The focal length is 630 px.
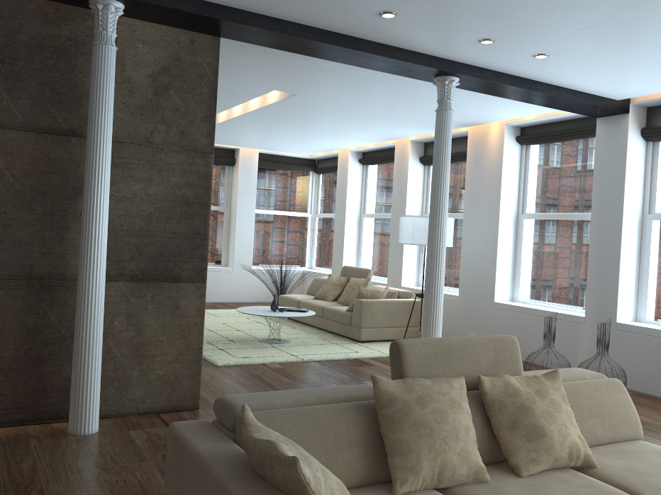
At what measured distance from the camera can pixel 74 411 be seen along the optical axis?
4180 millimetres

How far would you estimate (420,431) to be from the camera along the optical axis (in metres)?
2.64

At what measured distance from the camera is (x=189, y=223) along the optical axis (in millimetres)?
4790

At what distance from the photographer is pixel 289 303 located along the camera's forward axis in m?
10.1

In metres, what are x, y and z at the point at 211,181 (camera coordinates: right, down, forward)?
(-0.92, -0.51, 4.86)

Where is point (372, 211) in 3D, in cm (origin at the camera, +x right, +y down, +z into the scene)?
(77, -66, 1149)

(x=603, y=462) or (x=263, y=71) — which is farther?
(x=263, y=71)

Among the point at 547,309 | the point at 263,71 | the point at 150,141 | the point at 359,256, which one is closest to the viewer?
the point at 150,141

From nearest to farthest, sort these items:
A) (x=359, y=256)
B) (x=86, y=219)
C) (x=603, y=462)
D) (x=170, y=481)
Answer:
(x=170, y=481) → (x=603, y=462) → (x=86, y=219) → (x=359, y=256)

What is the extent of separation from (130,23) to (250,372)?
346 cm

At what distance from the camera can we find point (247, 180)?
1225 centimetres

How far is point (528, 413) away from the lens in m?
2.98

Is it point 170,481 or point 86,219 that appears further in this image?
point 86,219

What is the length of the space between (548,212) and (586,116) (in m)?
1.26

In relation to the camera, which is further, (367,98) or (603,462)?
(367,98)

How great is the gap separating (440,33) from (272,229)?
335 inches

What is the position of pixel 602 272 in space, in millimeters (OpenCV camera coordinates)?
(2955, 269, 6863)

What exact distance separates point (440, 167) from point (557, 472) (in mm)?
3231

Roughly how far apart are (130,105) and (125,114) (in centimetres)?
7

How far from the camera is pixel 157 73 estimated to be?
462cm

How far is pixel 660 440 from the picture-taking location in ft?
15.9

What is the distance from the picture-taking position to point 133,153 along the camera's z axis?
4.56 m

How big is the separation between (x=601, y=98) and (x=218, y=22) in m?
4.07
